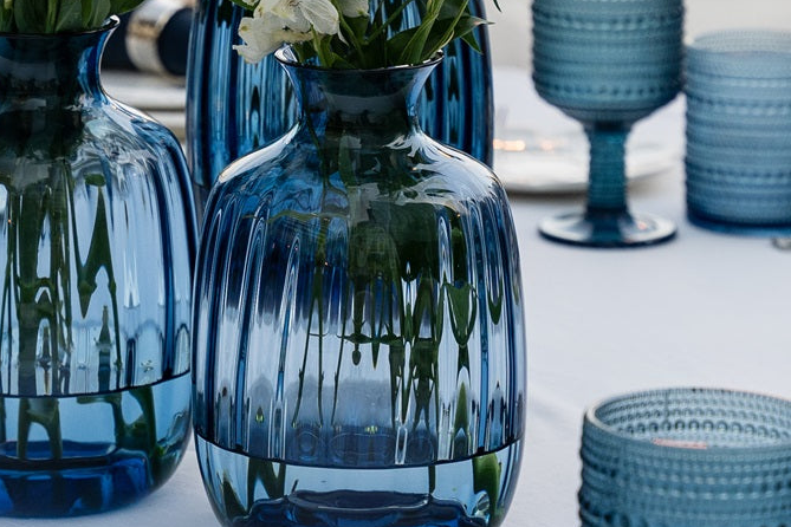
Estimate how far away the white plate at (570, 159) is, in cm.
255.0
